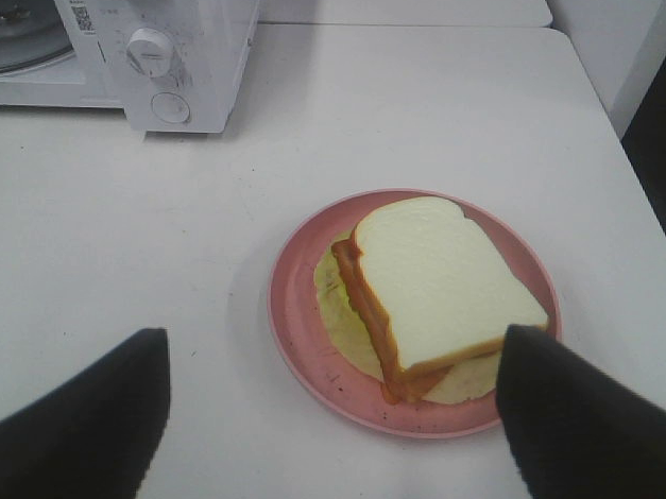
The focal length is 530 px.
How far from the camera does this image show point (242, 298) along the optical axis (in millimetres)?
421

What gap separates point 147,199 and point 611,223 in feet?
1.372

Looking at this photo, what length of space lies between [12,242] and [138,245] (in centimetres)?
10.9

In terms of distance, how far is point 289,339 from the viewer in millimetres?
389

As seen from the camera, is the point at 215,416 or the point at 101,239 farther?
the point at 101,239

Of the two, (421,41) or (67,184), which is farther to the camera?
(421,41)

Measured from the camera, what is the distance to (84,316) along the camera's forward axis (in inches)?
16.26

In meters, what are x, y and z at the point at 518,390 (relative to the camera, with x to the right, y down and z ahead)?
(0.038, 0.029, 0.112)

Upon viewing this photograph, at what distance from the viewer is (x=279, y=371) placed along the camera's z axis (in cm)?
38.3

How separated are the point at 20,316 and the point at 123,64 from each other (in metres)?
0.228

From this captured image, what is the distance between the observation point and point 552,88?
598 millimetres

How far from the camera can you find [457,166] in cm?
51.8

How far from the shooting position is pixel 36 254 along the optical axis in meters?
0.452

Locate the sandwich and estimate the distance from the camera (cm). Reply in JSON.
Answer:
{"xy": [436, 291], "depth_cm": 36.3}

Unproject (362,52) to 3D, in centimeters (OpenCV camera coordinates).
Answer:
(3.7, -24.3, 64.7)

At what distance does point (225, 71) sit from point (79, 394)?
0.477 metres

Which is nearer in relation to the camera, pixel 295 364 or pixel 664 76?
pixel 295 364

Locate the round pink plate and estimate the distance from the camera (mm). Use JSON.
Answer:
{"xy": [304, 344], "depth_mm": 390}

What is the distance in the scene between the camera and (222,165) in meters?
0.520
